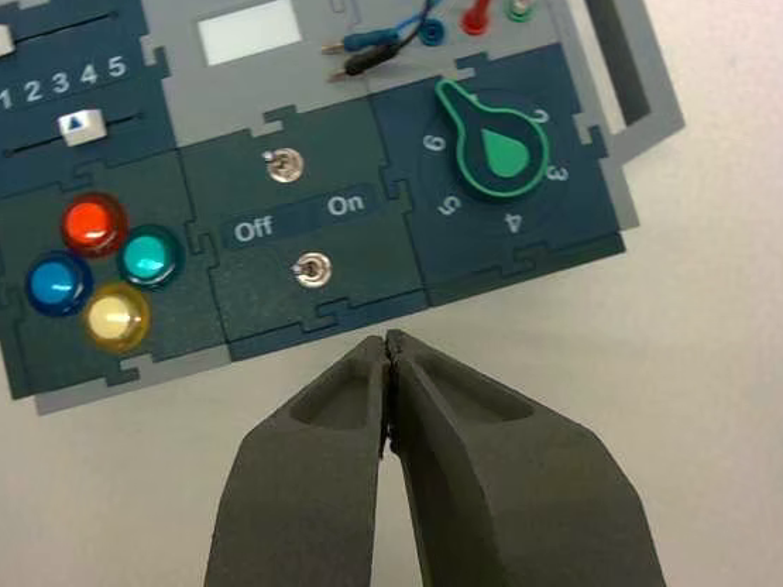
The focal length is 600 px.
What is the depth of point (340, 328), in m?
0.29
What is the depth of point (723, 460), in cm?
36.0
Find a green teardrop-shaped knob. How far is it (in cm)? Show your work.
Location: (502, 150)
Edge pixels: (467, 181), (500, 107)
Size in the image = √((500 − 467)² + (181 − 107)²) = 81 px
Physical size ≈ 3.7 cm
Depth = focal length × physical size ÷ size in the image = 600 × 3.7 ÷ 81 = 27.4 cm
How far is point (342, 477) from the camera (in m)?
0.07
